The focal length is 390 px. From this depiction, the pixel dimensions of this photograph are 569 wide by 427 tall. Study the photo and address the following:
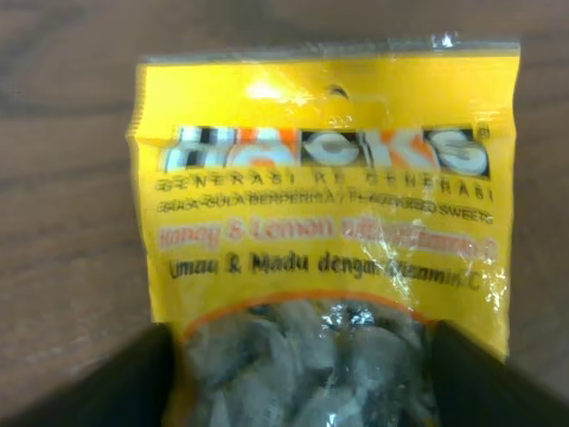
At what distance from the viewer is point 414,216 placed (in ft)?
0.284

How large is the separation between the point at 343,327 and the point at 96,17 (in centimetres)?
14.2

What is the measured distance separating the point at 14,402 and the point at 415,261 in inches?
4.48

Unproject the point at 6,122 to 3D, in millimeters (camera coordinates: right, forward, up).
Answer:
(-94, 131, 31)

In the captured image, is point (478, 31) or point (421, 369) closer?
point (421, 369)

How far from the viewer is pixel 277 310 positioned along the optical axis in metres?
0.081

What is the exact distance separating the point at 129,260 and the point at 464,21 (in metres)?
0.150

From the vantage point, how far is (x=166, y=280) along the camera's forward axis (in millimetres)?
86

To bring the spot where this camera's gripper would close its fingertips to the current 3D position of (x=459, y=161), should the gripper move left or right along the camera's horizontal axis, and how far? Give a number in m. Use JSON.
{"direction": "right", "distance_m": 0.041}

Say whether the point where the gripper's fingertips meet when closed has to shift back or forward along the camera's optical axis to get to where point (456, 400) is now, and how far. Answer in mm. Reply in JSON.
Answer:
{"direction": "back", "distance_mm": 21}

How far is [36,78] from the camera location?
0.136 m

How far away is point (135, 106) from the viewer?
133mm

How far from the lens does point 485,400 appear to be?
6.3 cm

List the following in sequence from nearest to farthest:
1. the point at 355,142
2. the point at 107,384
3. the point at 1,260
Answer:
the point at 107,384 < the point at 355,142 < the point at 1,260

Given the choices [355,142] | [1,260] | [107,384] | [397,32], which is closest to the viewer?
[107,384]

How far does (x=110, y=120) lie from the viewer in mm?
132

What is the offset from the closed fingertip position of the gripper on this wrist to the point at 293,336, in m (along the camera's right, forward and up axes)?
(-0.001, -0.016, 0.009)

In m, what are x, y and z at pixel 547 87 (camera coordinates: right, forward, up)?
(0.098, 0.139, 0.047)

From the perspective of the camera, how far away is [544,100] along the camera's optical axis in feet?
0.451

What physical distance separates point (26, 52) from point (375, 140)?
0.422 feet

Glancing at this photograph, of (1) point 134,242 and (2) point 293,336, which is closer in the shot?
(2) point 293,336

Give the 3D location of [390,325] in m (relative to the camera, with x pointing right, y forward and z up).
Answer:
(0.023, 0.082, -0.024)

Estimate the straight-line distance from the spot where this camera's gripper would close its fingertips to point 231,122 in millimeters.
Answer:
60

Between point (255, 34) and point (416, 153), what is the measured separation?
0.083 meters

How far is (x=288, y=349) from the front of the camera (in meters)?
0.078

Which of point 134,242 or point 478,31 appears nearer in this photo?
point 134,242
